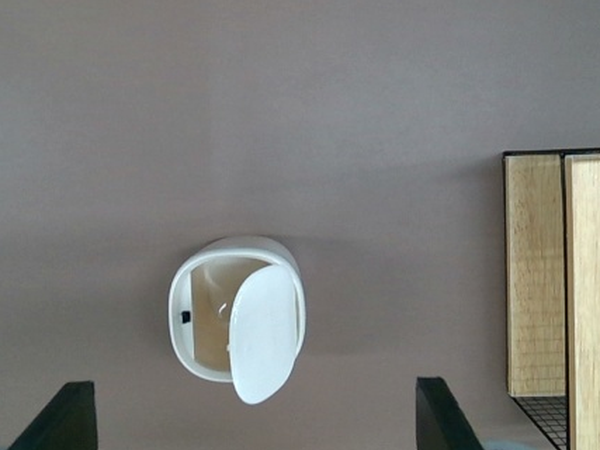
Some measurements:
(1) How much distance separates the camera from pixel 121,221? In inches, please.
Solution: 26.0 inches
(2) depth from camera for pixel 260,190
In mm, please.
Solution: 655 millimeters
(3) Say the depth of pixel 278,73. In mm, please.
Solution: 639 millimeters
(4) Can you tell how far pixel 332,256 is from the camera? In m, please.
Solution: 0.663 meters
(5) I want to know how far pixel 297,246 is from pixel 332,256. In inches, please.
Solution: 1.7 inches
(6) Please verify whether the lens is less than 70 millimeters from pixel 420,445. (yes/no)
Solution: no
